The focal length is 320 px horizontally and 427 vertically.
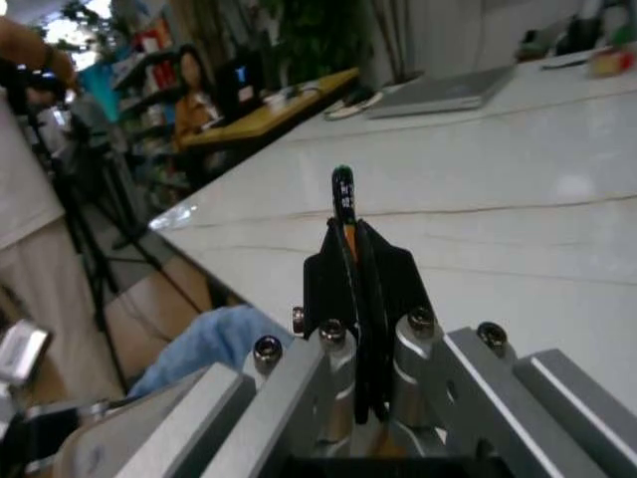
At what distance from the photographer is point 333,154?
29.34 inches

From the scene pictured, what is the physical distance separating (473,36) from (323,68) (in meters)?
1.135

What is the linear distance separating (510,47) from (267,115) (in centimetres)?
169.7

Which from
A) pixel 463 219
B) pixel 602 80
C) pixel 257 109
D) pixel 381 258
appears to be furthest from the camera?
pixel 257 109

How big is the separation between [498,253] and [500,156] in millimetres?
195

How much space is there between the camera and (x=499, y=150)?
0.483 metres

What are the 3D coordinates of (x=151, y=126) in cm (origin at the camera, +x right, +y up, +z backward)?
(-173.3, 91.6, -342.7)

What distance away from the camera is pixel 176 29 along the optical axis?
315.7 centimetres

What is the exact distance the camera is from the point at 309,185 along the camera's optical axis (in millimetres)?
655

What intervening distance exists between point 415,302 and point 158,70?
335.1cm

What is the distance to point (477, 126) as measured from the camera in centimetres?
57.4

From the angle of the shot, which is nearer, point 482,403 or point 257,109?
point 482,403

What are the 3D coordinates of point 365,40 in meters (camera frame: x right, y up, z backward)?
(0.480, 1.395, -2.967)

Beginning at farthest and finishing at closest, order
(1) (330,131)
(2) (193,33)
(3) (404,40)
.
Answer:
(2) (193,33) → (3) (404,40) → (1) (330,131)

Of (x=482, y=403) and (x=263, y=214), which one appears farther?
(x=263, y=214)

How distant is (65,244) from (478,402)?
1454 millimetres

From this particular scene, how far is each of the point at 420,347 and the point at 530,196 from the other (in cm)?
37.1

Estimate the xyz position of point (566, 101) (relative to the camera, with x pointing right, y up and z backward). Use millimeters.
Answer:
(420, 175, -527)

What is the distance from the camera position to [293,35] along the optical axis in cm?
274.7

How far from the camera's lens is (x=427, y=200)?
0.448m

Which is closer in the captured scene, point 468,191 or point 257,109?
point 468,191

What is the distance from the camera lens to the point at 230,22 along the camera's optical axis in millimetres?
3528

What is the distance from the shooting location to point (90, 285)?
128.6 cm
